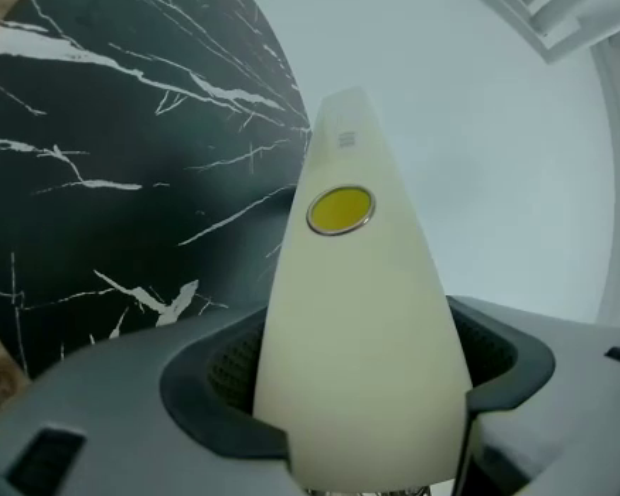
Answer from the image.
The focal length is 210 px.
The spot at pixel x=494, y=44 farther than the spot at pixel x=190, y=109 by?
298 mm
Estimate, in the real 3D scene, the distance from the spot at pixel x=190, y=109 to the spot at pixel x=474, y=40.
1291 mm
Which has the lower depth value, the spot at pixel x=378, y=106 or the spot at pixel x=252, y=143?
the spot at pixel x=252, y=143
What's the distance to the spot at pixel x=474, y=40 from the camera position?
525 mm
What's the length of the vector from the spot at pixel x=446, y=270 to the spot at pixel x=262, y=69?
1089 mm
If I'm looking through this camera, how far away is the spot at pixel x=262, y=69?
348 mm
What's the depth of the spot at pixel x=446, y=270 in this frame?
933 mm
I need the actual distance from the spot at pixel x=494, y=44 to the spot at pixel x=252, y=143, not the on-screen one.
1303 mm
